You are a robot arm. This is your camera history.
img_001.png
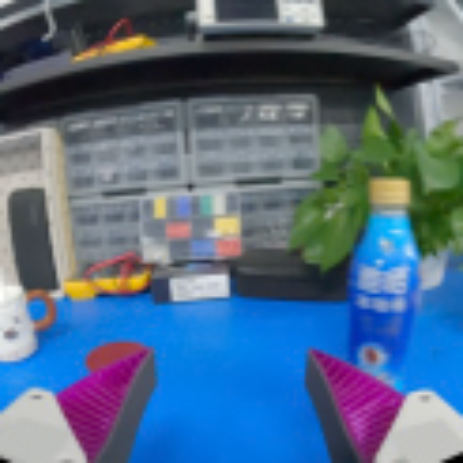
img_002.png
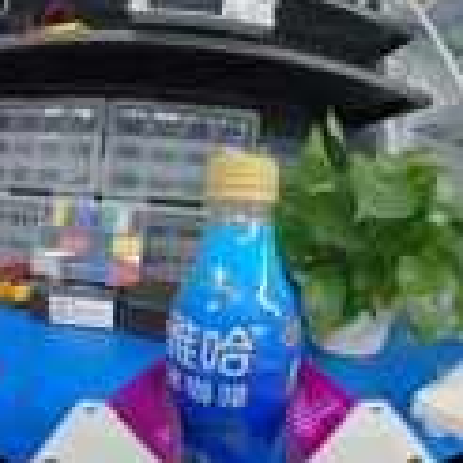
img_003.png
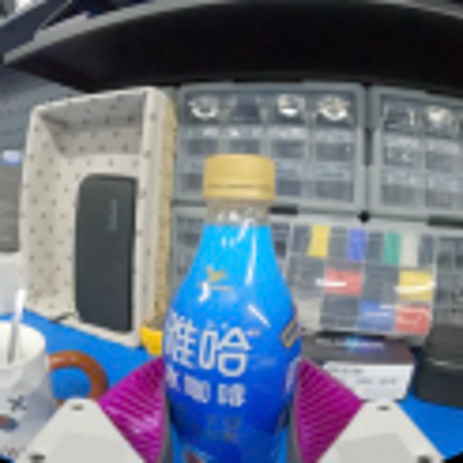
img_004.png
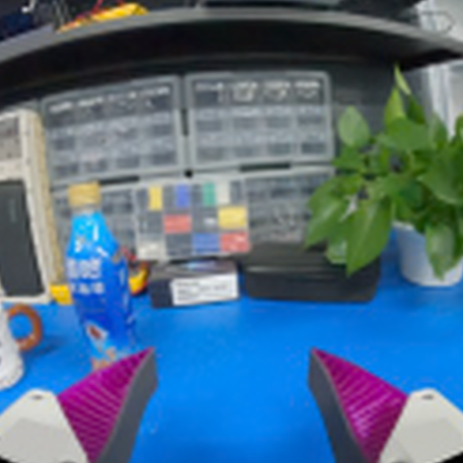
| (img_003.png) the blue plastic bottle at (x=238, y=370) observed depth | 10 cm |
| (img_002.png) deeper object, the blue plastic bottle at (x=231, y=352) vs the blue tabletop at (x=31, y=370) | the blue tabletop |
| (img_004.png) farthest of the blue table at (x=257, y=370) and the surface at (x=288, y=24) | the surface at (x=288, y=24) |
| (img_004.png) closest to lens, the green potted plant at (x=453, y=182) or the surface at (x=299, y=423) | the surface at (x=299, y=423) |
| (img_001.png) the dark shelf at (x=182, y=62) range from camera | 55 cm |
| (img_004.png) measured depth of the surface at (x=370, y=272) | 45 cm |
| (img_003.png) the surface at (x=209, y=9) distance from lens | 33 cm |
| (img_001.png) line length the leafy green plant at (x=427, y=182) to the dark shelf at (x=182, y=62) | 47 cm |
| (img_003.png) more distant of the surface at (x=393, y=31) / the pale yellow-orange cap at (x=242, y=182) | the surface at (x=393, y=31) |
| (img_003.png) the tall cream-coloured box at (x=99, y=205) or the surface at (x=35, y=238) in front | the tall cream-coloured box at (x=99, y=205) |
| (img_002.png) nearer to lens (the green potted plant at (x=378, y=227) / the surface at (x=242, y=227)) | the surface at (x=242, y=227) |
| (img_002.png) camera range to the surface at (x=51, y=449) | 6 cm |
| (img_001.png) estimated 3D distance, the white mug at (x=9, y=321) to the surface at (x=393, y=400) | 44 cm |
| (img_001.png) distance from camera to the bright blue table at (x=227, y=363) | 39 cm |
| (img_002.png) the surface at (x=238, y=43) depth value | 44 cm |
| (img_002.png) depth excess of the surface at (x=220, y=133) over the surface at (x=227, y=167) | 49 cm |
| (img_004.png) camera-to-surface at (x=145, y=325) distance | 46 cm |
